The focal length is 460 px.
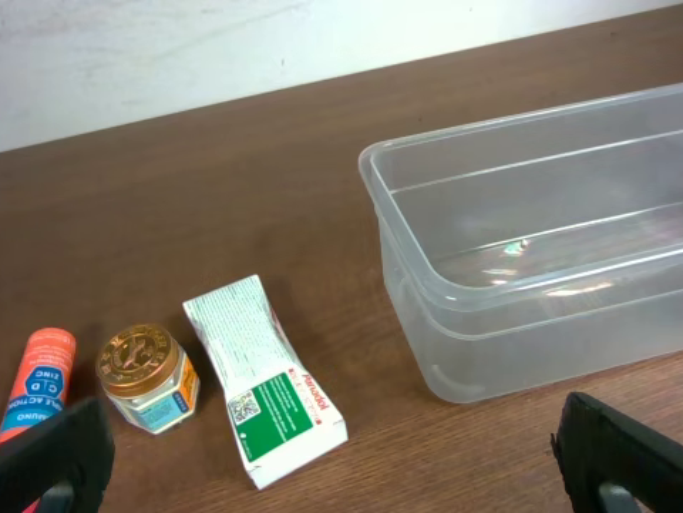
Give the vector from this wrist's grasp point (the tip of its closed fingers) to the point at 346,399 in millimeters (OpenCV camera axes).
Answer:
(4, 47, 165)

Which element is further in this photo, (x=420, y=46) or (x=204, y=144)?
(x=420, y=46)

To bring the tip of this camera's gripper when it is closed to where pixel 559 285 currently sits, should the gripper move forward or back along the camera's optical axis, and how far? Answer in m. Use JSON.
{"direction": "forward", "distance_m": 0.091}

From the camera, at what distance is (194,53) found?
53.7 cm

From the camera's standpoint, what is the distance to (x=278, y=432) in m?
0.218

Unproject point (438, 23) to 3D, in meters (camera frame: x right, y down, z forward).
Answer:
(0.130, -0.312, 0.617)

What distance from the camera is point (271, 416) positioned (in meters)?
0.223

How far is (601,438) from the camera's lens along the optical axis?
0.265ft

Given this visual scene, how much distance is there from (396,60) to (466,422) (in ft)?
1.715

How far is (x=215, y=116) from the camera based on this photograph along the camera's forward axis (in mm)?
551

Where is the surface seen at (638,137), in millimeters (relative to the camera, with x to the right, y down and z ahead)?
(197, -79, 306)

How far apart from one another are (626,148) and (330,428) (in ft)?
0.873

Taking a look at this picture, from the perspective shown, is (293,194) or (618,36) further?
(618,36)

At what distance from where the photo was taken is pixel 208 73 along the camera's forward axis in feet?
1.822

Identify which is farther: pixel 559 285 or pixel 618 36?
pixel 618 36

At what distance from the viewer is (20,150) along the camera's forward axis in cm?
52.8

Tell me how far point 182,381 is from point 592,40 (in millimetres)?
687

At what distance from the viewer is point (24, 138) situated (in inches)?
20.93

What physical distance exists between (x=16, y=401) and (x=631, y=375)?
0.336m

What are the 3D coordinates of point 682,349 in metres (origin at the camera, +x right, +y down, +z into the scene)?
(0.198, 0.054, 0.266)

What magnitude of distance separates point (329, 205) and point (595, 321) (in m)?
0.237

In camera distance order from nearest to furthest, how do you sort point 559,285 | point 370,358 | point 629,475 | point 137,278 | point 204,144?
point 629,475 < point 559,285 < point 370,358 < point 137,278 < point 204,144

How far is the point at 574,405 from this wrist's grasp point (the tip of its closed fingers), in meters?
0.048

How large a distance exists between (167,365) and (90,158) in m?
0.364

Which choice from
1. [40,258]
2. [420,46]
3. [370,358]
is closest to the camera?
[370,358]

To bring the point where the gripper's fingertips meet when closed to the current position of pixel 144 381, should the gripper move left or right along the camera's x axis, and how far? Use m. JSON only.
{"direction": "left", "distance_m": 0.096}

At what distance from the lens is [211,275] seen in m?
0.346
